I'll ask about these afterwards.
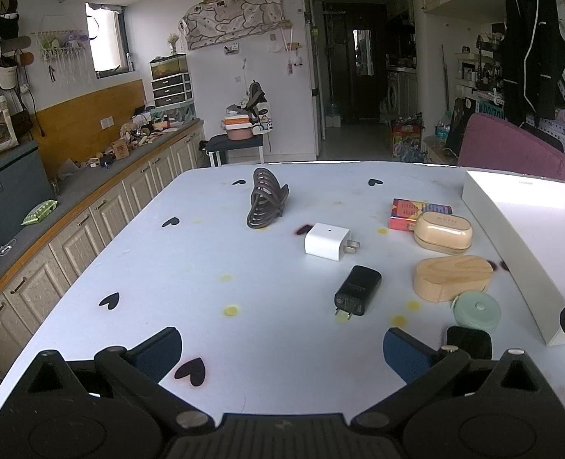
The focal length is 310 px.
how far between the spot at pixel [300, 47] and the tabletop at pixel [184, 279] The distance is about 2.53 m.
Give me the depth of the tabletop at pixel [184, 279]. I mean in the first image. 0.33 m from the camera.
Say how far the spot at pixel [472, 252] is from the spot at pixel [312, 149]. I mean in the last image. ~2.53 m
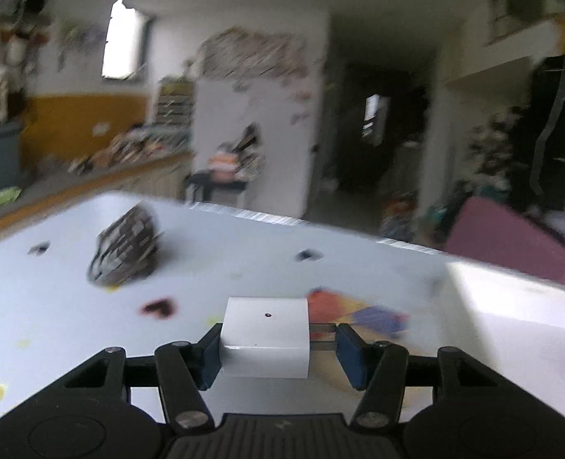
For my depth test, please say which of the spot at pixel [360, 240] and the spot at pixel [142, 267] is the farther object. The spot at pixel [360, 240] is deeper.
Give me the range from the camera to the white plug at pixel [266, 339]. Depth: 0.13 m.
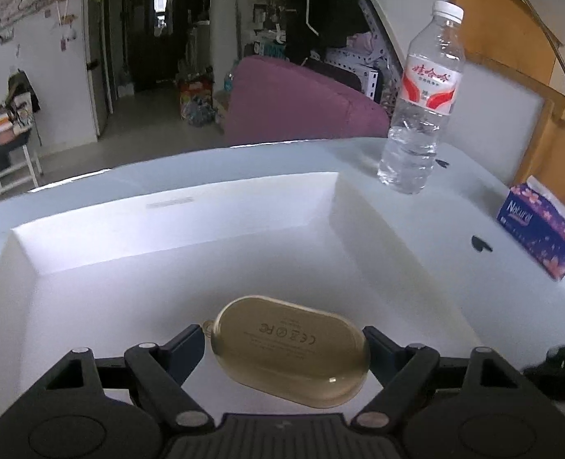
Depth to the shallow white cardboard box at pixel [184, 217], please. Estimated at 0.21 m.
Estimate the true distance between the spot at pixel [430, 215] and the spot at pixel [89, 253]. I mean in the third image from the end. The distance is about 1.55 m.
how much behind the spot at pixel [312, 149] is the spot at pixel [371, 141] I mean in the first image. Around 0.50 m, I think.
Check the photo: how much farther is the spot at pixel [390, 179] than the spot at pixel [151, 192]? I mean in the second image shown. That's about 1.63 m.
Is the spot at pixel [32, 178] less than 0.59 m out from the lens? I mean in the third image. no
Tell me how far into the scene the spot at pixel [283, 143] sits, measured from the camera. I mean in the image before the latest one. I'd estimate 2.53 m.
